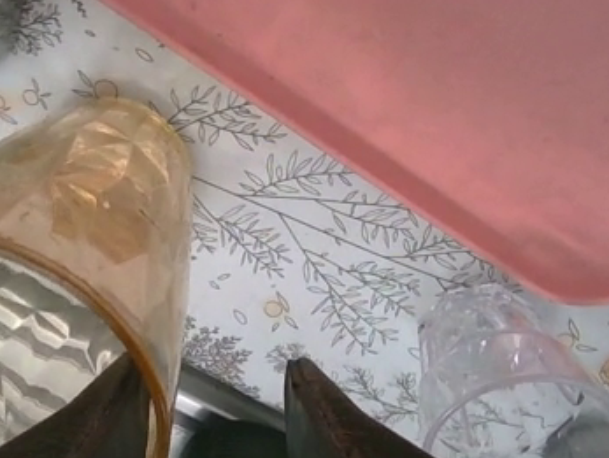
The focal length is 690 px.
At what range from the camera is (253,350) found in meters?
0.29

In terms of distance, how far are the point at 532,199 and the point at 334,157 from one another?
0.246 feet

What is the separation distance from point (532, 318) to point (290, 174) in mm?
101

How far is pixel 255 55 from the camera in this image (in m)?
0.23

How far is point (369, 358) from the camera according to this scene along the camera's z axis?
292 millimetres

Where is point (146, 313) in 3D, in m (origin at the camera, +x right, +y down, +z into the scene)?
(-0.030, 0.016, 0.129)

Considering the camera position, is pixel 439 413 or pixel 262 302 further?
pixel 262 302

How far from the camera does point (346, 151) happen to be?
24.4cm

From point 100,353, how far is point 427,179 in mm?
137

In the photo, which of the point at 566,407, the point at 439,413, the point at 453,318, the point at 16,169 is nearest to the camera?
the point at 16,169

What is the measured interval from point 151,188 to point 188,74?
0.243 ft

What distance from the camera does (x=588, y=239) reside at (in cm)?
26.5

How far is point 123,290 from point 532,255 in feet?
0.60

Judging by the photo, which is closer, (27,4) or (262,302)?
(27,4)

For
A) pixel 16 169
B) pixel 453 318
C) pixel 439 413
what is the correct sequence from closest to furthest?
pixel 16 169, pixel 439 413, pixel 453 318

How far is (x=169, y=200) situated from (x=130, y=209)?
0.03 m

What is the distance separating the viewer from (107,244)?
0.434ft

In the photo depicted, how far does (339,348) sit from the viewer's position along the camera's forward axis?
0.29 metres

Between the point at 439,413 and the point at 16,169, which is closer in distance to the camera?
the point at 16,169

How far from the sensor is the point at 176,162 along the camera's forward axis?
226 millimetres

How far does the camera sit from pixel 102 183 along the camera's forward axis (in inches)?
6.27

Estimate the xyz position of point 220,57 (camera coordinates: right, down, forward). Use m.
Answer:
(-0.029, -0.057, 0.233)

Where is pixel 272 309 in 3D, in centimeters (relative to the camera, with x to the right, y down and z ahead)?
(-1.3, 3.3, 28.1)
